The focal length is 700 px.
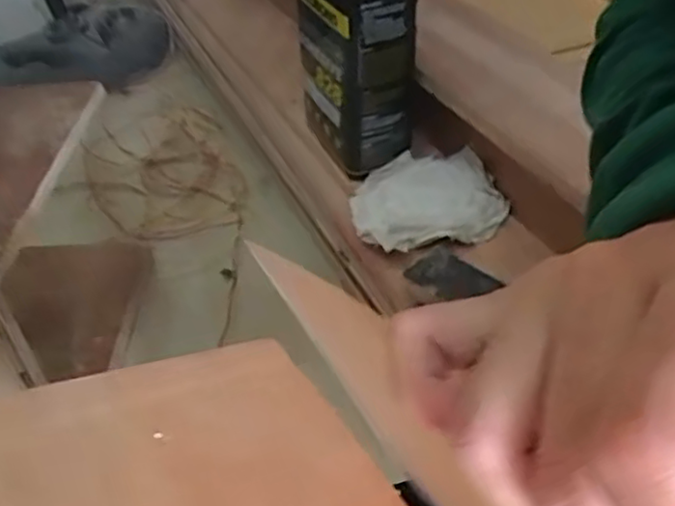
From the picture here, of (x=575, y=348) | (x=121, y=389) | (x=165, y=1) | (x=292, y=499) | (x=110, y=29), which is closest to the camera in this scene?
(x=575, y=348)

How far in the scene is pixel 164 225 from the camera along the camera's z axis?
1.086 m

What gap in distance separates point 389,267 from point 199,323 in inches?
12.98

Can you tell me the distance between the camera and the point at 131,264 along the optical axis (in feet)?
3.327

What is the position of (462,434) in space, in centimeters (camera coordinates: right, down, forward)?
(2.5, 3.6, 14.0)

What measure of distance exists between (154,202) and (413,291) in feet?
1.941

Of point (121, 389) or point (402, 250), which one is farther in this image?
point (402, 250)

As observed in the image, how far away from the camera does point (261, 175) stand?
3.906ft

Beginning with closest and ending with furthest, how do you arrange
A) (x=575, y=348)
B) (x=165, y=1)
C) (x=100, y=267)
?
(x=575, y=348) < (x=100, y=267) < (x=165, y=1)

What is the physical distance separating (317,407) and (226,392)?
0.053 meters

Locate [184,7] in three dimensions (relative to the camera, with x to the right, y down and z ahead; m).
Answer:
(-0.303, -0.487, 1.393)

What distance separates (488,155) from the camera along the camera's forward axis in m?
0.833

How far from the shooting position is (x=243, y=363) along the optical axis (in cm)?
42.4

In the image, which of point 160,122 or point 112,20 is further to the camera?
point 112,20

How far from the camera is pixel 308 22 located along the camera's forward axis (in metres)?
0.808

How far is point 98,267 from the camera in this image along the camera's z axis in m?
0.985

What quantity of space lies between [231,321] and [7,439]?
2.089 feet

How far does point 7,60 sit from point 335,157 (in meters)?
1.036

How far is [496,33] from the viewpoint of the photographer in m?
0.999

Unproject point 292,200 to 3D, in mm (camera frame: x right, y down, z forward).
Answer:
(-66, -77, 1024)

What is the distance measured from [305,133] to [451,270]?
0.377m

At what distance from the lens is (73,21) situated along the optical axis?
1483 millimetres

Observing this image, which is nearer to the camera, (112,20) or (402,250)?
(402,250)
